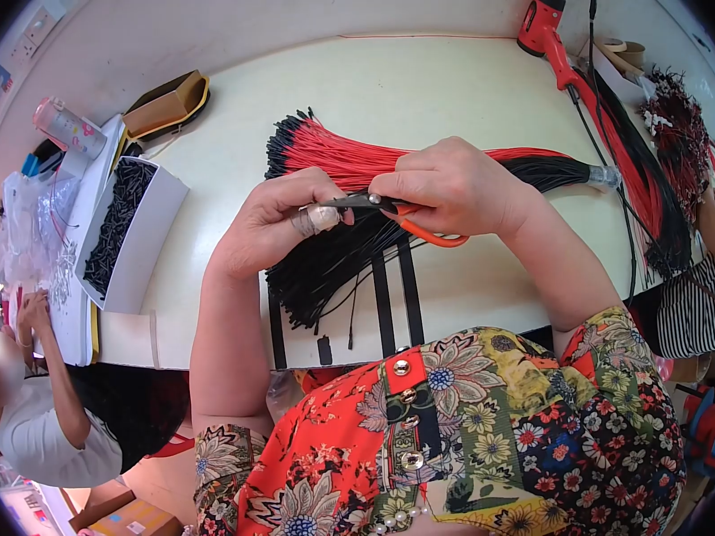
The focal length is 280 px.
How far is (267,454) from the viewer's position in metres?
0.197

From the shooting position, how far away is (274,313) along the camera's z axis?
1.041ft

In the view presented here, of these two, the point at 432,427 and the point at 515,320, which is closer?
the point at 432,427

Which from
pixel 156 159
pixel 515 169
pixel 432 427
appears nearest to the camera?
pixel 432 427

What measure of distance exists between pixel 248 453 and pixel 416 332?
223 millimetres

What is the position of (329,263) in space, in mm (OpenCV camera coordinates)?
(-32, -5, 304)

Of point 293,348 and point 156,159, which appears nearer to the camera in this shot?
point 293,348

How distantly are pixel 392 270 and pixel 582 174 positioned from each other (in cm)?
32.7

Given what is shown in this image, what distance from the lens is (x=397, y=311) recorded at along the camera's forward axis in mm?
305

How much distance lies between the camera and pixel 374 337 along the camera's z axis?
30.2 centimetres

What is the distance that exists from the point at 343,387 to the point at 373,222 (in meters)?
0.181

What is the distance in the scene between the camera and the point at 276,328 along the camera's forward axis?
1.028ft

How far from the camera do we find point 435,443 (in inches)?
6.04

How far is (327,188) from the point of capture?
0.638ft

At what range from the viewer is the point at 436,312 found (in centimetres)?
30.3

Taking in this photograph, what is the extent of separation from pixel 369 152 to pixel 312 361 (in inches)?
10.52

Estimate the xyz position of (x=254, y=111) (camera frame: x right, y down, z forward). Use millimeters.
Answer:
(-171, -261, 382)

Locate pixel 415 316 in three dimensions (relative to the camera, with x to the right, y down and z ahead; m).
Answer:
(0.066, 0.055, 0.304)

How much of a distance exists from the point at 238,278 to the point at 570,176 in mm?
436

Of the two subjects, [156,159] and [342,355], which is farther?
[156,159]

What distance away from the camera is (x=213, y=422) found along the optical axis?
9.16 inches

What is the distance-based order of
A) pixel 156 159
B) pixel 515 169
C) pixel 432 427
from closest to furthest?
1. pixel 432 427
2. pixel 515 169
3. pixel 156 159

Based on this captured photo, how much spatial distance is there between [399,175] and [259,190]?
0.104 meters
